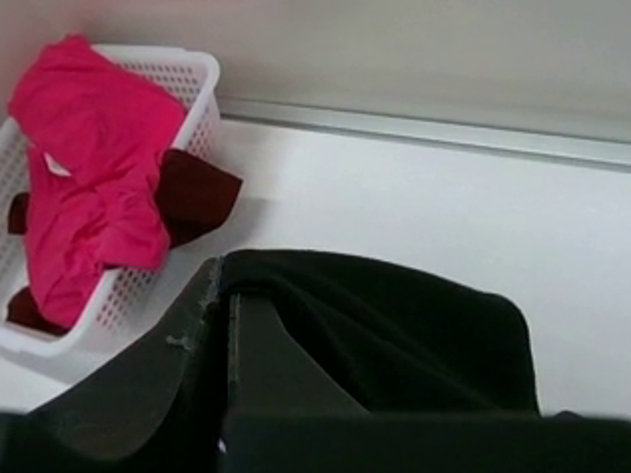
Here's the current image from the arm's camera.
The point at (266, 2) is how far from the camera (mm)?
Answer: 712mm
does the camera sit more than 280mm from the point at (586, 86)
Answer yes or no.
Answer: yes
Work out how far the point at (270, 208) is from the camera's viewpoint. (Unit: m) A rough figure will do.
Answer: 0.81m
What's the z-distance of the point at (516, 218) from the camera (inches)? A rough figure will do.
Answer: 27in
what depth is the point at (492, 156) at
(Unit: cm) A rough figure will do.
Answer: 74cm
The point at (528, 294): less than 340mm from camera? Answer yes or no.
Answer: no
